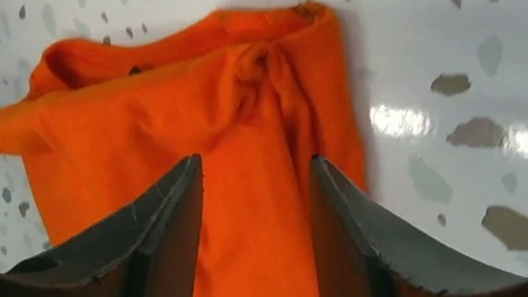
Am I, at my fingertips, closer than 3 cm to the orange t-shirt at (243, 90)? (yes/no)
no
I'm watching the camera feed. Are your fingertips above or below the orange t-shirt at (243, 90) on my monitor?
below
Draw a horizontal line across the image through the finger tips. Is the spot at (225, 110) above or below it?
above
